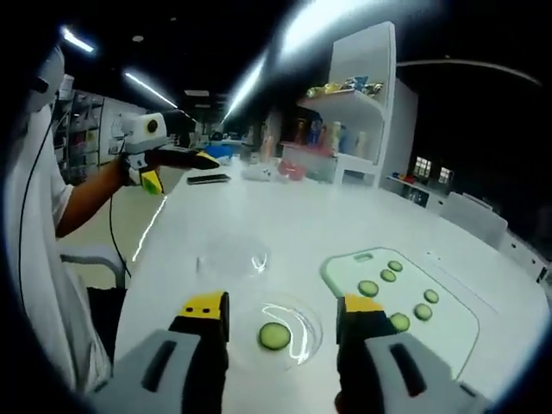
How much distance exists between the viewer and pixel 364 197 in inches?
30.80

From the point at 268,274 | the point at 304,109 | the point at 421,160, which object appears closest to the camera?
the point at 268,274

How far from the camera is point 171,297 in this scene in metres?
0.17

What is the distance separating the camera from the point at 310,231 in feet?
1.27

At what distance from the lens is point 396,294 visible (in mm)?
213

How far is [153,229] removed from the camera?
0.28m

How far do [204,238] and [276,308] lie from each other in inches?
7.19

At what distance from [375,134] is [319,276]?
3.481 feet

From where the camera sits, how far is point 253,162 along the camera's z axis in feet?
3.80

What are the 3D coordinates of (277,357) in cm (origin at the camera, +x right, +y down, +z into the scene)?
(-0.8, 14.1, 12.8)

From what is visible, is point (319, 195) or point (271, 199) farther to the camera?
point (319, 195)

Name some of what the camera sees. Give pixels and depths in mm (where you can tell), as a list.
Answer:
- slice (276, 335): 146 mm
- cutting board (448, 332)
- lid (231, 262): 254 mm
- dish (297, 344): 145 mm

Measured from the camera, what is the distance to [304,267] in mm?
269

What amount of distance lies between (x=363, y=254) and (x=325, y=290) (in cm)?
13.0

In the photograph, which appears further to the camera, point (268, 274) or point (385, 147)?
point (385, 147)

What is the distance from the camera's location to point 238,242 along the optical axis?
0.31 m

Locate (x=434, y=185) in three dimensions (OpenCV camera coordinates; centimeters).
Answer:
(287.7, -43.6, 264.1)

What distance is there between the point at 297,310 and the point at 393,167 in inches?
128.39
